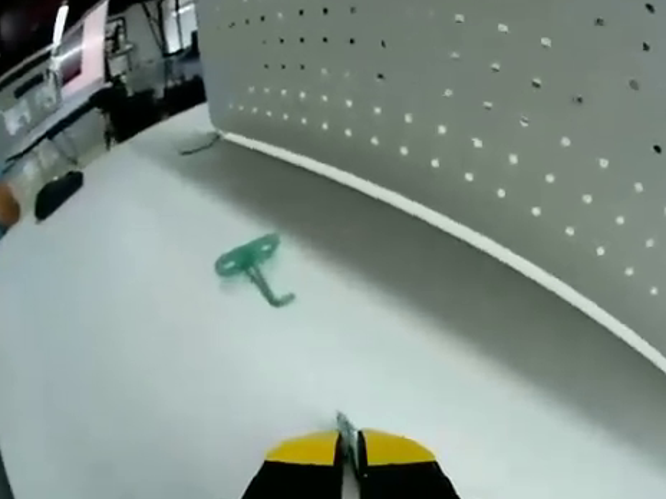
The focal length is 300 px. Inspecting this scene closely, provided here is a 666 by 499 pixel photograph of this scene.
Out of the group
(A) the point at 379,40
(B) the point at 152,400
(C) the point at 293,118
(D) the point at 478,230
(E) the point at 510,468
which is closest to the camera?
(E) the point at 510,468

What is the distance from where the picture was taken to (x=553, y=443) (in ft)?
0.332

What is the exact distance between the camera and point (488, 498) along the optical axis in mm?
89

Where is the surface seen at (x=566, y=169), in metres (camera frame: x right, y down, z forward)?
(0.132, -0.051, 0.133)

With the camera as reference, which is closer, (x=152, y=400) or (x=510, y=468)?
(x=510, y=468)

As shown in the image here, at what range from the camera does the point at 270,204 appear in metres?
0.251

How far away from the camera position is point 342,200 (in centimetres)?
25.1

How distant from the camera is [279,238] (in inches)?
7.94

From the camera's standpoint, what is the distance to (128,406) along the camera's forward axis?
12.6cm

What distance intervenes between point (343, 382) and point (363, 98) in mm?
193

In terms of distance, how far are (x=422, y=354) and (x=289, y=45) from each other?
26.0 centimetres

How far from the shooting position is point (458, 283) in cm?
18.3

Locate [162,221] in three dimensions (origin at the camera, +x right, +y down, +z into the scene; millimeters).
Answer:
(-155, -30, 246)

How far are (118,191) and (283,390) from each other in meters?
0.329

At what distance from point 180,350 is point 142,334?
0.111 ft

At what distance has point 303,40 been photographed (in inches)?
8.28

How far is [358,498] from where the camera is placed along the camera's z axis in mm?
97

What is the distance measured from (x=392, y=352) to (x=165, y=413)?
127mm

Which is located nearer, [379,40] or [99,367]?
[99,367]

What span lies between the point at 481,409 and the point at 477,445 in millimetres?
19

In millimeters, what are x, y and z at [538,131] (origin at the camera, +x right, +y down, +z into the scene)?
(114, -72, 135)

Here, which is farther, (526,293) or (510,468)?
(526,293)

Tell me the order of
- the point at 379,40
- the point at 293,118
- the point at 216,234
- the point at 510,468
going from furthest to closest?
1. the point at 293,118
2. the point at 216,234
3. the point at 379,40
4. the point at 510,468
